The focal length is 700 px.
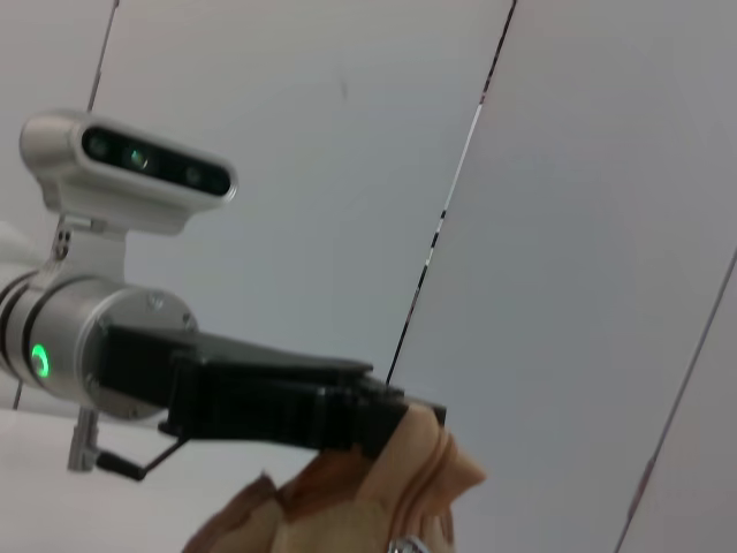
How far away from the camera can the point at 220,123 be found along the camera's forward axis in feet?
2.362

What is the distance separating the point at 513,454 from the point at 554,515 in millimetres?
70

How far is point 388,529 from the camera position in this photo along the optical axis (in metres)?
0.214

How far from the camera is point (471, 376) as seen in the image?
77.7 centimetres

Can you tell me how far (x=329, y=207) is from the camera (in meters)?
0.783

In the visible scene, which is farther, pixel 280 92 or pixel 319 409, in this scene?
pixel 280 92

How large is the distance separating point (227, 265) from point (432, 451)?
23.06 inches

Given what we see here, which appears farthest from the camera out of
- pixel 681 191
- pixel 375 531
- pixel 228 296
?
pixel 228 296

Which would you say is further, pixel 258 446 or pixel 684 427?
pixel 258 446

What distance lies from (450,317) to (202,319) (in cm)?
28.3

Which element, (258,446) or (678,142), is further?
(258,446)

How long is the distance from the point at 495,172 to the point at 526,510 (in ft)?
1.199

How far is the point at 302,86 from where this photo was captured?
736 millimetres

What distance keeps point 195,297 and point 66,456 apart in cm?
20.3

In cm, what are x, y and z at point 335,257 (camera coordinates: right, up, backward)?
(-4.7, 2.4, -80.3)

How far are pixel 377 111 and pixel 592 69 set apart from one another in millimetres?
229

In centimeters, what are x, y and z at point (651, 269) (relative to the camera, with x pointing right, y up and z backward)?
(26.0, 0.9, -66.5)

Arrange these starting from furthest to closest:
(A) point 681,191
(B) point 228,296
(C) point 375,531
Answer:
(B) point 228,296
(A) point 681,191
(C) point 375,531

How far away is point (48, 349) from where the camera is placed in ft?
1.011

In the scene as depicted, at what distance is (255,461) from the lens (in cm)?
76.2

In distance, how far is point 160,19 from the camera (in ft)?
2.215

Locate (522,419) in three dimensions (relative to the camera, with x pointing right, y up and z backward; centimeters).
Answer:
(15.1, -14.6, -72.3)

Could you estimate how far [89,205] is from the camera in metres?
0.330
